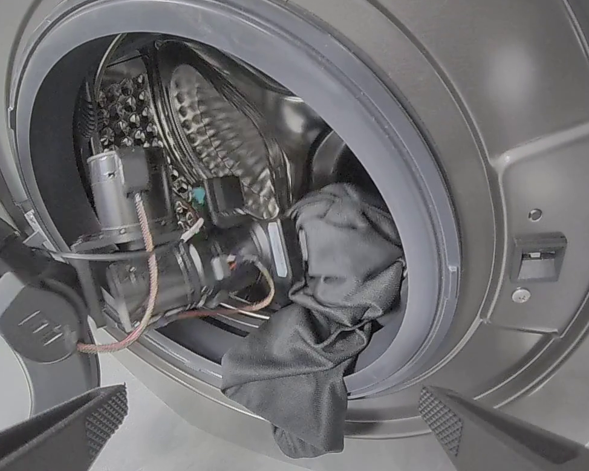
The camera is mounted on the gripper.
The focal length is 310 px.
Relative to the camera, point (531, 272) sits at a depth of 11.6 cm.
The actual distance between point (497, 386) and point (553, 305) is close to 7.8 cm.
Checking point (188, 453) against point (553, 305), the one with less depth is point (553, 305).
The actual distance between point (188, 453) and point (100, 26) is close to 69.4 cm.
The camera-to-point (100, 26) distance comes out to 10.3 cm.
